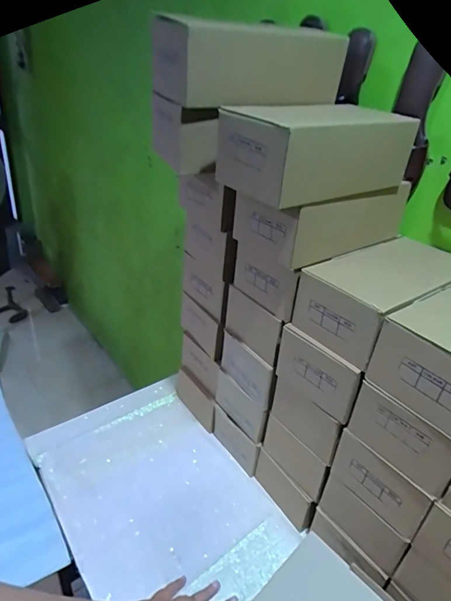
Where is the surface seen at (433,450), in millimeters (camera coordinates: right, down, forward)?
(253, 184, 491)

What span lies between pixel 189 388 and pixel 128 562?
0.398 meters

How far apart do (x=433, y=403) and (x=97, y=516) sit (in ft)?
2.044

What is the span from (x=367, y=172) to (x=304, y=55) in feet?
0.675

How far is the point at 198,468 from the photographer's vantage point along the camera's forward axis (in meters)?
0.877

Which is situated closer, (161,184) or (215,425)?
(215,425)

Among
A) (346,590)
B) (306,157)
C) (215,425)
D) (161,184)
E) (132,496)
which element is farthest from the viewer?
(161,184)

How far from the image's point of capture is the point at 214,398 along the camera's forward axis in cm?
88.9

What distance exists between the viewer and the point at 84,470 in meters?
0.821

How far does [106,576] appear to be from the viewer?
2.195 ft

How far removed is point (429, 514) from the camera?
20.38 inches

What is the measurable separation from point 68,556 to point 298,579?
0.387 meters

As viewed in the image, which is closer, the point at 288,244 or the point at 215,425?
the point at 288,244

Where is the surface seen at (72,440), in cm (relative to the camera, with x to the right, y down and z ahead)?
(-33.5, 30.8, 88.2)

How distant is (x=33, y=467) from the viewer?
81.0 centimetres

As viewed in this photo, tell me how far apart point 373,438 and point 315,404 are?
0.099m

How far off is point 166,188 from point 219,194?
0.734 m

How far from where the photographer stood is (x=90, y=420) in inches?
36.42

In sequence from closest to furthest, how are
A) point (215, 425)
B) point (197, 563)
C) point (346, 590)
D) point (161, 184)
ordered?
point (346, 590)
point (197, 563)
point (215, 425)
point (161, 184)

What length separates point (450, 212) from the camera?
0.659 metres

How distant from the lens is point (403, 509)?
0.548 metres

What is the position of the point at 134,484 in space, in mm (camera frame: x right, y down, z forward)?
(-183, 367, 805)

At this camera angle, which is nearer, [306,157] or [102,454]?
[306,157]
